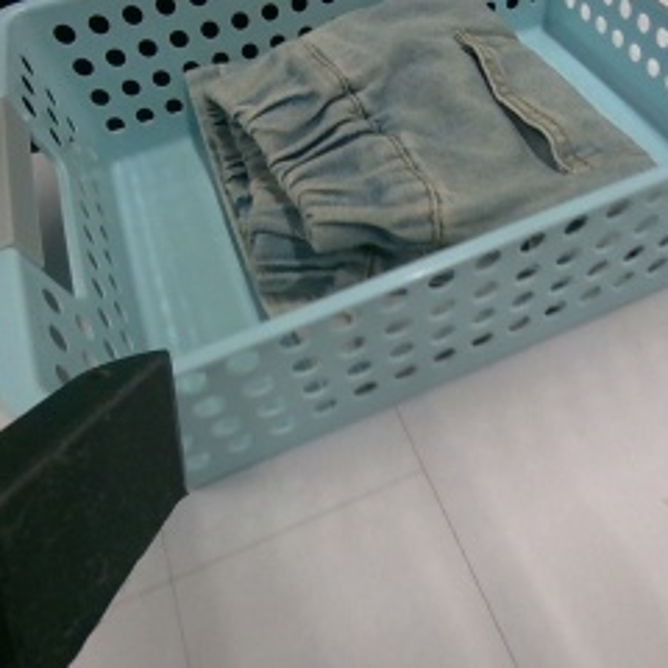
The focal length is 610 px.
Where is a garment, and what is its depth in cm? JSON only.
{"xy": [399, 132], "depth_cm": 23.0}
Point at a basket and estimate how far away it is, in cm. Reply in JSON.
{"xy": [112, 279], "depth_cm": 24.5}
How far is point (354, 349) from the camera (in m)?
0.185
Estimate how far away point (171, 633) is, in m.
0.191
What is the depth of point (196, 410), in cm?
17.2
